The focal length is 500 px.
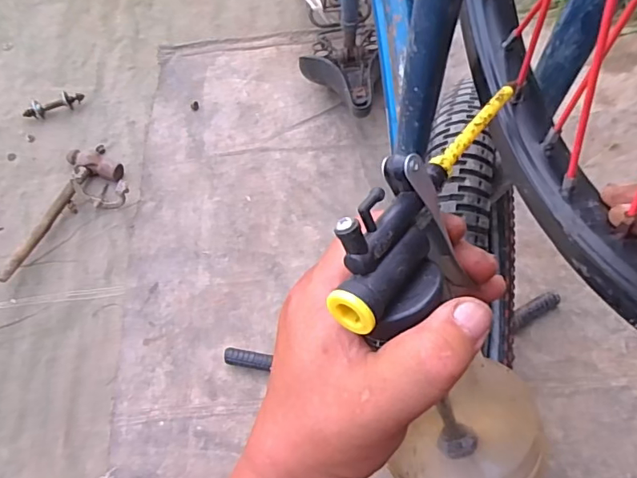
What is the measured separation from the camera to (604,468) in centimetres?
72.6

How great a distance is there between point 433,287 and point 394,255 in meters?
0.020

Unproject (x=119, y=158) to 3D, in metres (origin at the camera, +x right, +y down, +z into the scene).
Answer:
(-0.416, -0.166, 1.028)

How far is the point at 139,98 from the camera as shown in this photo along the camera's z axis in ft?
3.672

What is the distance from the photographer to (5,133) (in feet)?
3.495

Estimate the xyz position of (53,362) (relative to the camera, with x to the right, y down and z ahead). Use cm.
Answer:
(-47.0, 21.9, 84.8)

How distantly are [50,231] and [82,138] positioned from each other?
23.2 cm

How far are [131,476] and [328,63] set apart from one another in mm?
811

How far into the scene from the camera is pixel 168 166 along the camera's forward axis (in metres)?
1.025

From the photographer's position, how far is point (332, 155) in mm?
1015

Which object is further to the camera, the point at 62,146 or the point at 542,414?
the point at 62,146

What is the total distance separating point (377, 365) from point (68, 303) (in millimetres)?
873

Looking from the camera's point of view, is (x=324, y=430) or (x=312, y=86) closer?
(x=324, y=430)

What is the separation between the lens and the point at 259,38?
3.916 feet

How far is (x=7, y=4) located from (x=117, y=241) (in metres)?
0.724

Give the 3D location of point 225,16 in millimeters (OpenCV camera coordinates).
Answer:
(-225, -530, 1207)

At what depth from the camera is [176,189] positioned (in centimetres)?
99.8

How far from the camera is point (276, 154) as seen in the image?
1030 mm

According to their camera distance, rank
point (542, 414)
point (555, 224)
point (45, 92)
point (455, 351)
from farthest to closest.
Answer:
point (45, 92), point (542, 414), point (555, 224), point (455, 351)

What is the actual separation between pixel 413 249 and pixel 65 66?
1209mm

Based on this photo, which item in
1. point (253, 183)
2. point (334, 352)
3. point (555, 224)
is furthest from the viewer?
point (253, 183)

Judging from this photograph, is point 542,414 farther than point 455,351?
Yes

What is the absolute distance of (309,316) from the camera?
0.210 metres
